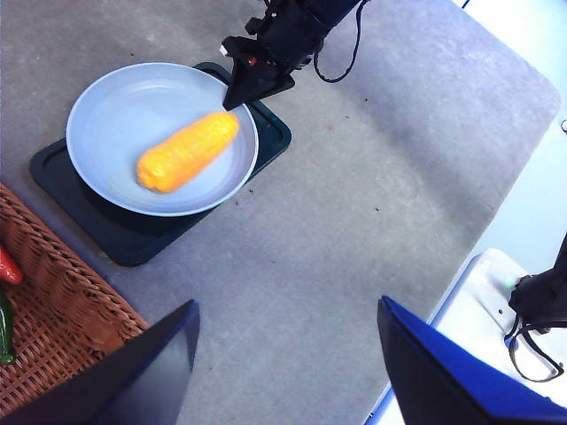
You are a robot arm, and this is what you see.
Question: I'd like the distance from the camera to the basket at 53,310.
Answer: 36.3 cm

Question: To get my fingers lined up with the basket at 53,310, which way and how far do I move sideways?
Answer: 21.3 cm to the left

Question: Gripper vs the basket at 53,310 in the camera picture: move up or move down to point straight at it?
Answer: down

